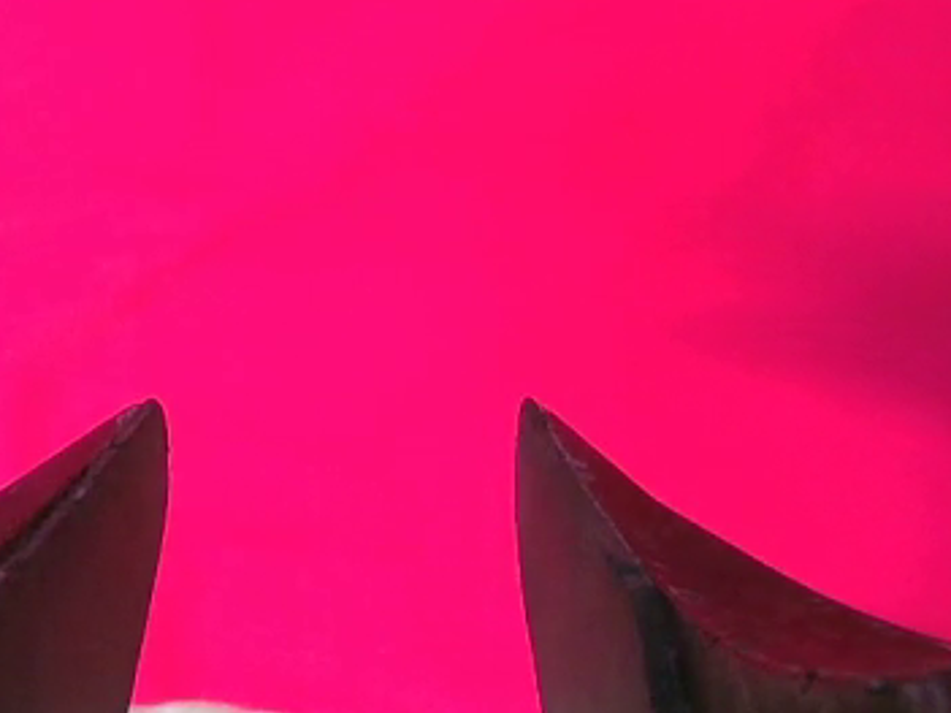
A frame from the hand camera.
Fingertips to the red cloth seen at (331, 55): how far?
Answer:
~9.0 cm
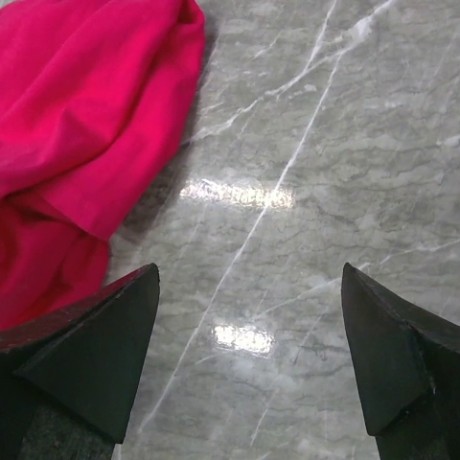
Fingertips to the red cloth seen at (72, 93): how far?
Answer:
~23.2 cm
